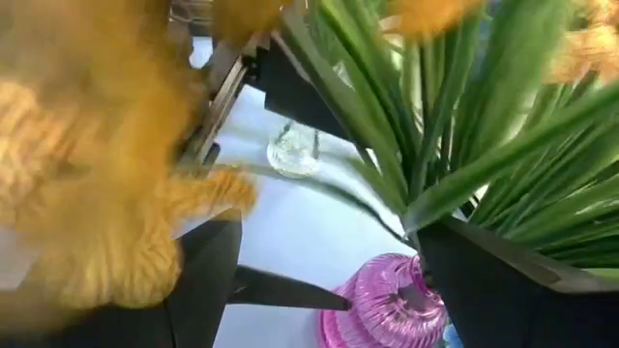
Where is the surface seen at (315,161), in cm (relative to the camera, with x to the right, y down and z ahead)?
(0.9, -1.0, 35.8)

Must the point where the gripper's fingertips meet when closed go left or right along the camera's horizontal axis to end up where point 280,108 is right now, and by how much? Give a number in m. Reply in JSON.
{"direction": "left", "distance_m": 0.024}

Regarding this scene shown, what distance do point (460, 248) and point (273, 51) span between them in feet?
0.321

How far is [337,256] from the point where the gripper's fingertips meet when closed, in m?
0.200

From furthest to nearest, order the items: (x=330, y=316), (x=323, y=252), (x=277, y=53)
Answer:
(x=323, y=252) > (x=330, y=316) > (x=277, y=53)

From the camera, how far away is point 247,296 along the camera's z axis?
0.107m

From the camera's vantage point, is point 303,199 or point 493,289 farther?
point 303,199

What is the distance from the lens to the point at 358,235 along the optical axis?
12.56 inches

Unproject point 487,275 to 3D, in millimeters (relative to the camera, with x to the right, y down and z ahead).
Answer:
(42, 24, 72)

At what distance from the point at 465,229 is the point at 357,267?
22.5 cm

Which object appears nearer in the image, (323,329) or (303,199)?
(323,329)

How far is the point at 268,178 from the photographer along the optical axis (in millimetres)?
334

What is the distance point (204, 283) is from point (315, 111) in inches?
3.75

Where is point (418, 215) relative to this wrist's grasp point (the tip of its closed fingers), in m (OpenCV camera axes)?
(0.025, -0.004, -0.010)

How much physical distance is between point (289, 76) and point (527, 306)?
0.112 meters

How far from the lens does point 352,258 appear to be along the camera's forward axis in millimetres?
301

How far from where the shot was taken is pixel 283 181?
0.336m

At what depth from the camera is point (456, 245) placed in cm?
8.4

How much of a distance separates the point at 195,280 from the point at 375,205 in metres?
0.293

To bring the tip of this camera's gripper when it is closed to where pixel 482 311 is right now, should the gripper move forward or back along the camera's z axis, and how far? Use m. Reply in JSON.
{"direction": "back", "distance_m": 0.034}

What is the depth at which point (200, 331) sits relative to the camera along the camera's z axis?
2.93 inches

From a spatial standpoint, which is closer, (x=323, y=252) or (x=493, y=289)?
(x=493, y=289)

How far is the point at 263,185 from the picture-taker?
32.8 cm

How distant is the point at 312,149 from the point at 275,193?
0.074 m

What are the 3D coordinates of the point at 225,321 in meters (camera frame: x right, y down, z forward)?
(-0.063, 0.116, 0.240)

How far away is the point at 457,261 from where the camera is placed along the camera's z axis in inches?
3.27

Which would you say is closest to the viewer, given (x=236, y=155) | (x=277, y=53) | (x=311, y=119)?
(x=277, y=53)
